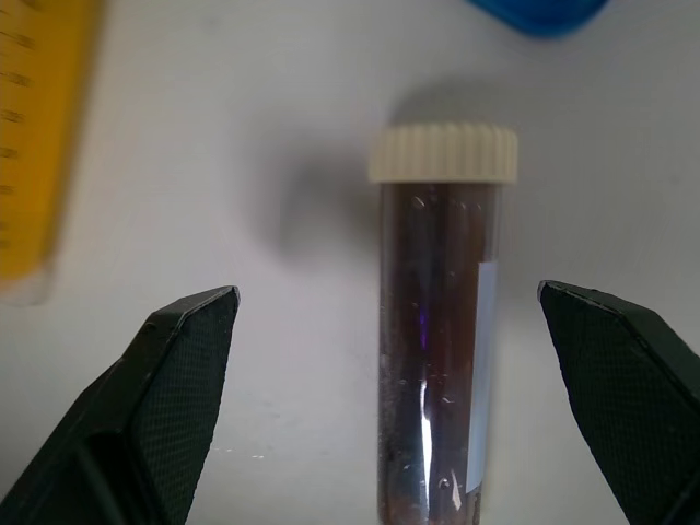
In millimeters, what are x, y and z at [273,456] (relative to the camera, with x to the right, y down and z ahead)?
(-21, 60, 132)

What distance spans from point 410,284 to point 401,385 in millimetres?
25

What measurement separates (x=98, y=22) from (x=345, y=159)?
0.078m

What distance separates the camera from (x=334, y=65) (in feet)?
0.374

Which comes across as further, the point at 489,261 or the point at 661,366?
the point at 489,261

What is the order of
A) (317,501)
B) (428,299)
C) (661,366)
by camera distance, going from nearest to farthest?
(661,366), (428,299), (317,501)

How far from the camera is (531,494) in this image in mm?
111

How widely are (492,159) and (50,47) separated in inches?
4.61

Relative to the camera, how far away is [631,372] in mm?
69

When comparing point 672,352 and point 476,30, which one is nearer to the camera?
point 672,352

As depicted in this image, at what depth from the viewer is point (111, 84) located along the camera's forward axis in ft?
0.399

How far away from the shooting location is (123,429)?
2.21 inches

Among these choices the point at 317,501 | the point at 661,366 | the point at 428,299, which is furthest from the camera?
the point at 317,501

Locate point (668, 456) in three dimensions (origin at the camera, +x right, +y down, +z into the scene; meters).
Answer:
(0.046, 0.028, 0.061)

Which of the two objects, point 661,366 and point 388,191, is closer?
point 661,366

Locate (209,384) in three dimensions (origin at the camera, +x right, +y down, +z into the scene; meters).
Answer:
(-0.025, 0.024, 0.082)

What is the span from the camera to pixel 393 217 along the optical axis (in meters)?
0.103

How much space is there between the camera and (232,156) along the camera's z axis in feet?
0.396

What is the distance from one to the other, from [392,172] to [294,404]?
0.074 meters

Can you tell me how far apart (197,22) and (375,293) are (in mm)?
88

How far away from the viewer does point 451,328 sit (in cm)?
10.0

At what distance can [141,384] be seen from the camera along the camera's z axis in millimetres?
61
